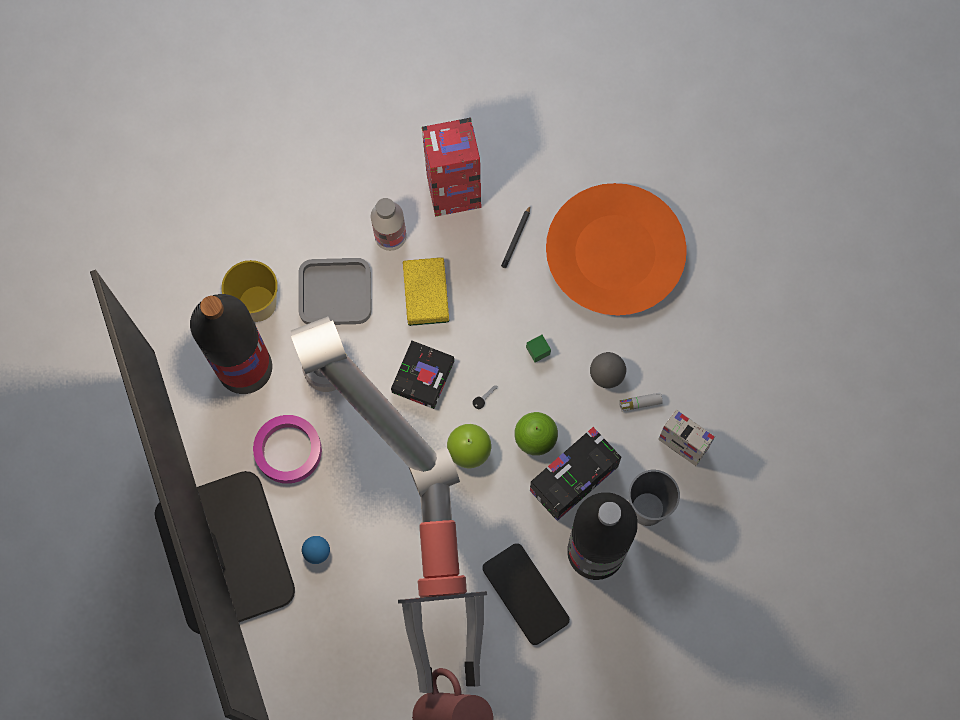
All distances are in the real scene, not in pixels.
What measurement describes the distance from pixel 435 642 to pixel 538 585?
177mm

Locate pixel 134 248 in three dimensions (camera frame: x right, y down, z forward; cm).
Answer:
(-56.0, -18.1, 258.2)

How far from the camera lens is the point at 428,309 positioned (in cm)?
251.8

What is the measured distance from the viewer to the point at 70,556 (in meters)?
2.441

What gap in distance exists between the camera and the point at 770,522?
244.6 centimetres

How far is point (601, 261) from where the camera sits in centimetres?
256.3

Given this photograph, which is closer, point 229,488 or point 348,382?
point 348,382

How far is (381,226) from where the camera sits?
2.487m

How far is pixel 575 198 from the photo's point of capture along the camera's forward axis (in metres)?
2.575

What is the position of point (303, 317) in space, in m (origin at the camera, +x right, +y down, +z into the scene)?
(-0.280, -0.067, 2.528)

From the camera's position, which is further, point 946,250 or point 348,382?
point 946,250

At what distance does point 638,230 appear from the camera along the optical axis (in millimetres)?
2577

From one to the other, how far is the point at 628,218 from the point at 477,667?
784 millimetres

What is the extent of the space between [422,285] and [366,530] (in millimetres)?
397

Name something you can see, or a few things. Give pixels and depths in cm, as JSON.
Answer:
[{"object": "bottle", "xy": [388, 224], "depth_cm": 248.2}]

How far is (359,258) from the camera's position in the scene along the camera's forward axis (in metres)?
2.555

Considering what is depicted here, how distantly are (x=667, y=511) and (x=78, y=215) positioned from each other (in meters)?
1.064

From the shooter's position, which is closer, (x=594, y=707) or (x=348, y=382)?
(x=348, y=382)
